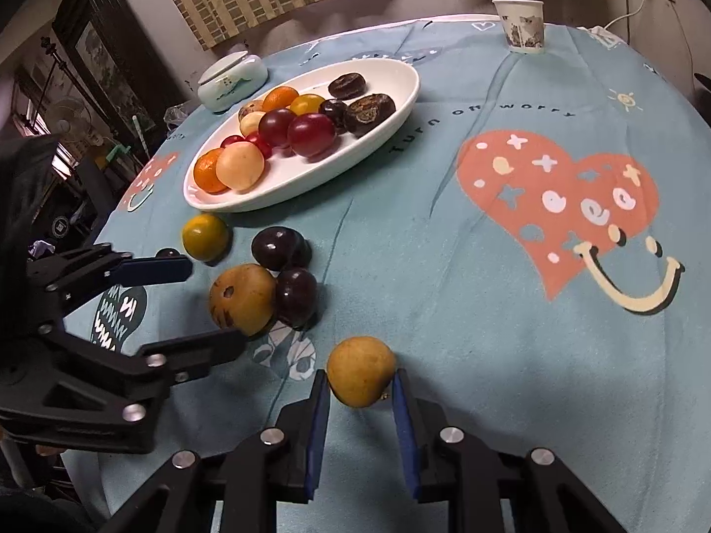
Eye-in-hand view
Can I get the width of the speckled tan fruit at pixel column 360, row 368?
[A] 0.188 m
[B] 0.095 m
[C] 0.024 m
[D] 0.048 m
C
Quick one: depth of the speckled tan fruit at pixel column 360, row 368?
[A] 0.158 m
[B] 0.109 m
[C] 0.228 m
[D] 0.076 m
B
